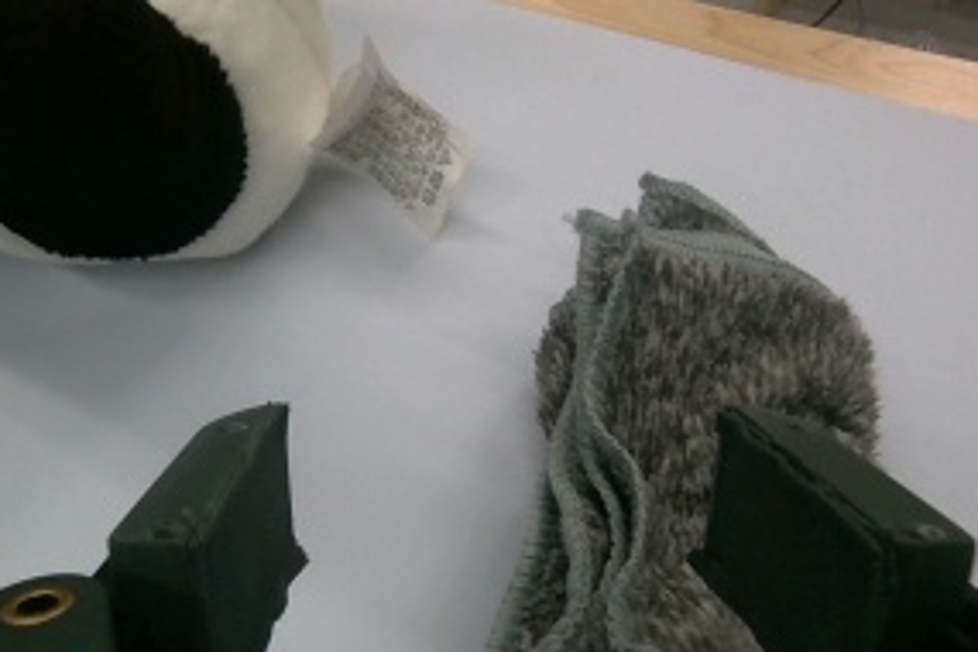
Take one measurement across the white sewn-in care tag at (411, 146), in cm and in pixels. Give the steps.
True size ≈ 4.6 cm
Opposite edges: (341, 92), (455, 181)
Apparent size = √((455 - 341)² + (181 - 92)²) = 145 px
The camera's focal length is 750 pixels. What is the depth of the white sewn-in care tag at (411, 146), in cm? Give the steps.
Depth = focal length · true size / apparent size = 750 · 4.6 / 145 = 23.8 cm
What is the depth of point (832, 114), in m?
0.269
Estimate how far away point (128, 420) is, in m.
0.217
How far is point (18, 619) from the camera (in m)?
0.064
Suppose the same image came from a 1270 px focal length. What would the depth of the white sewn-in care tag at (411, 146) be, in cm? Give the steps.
Depth = focal length · true size / apparent size = 1270 · 4.6 / 145 = 40.3 cm
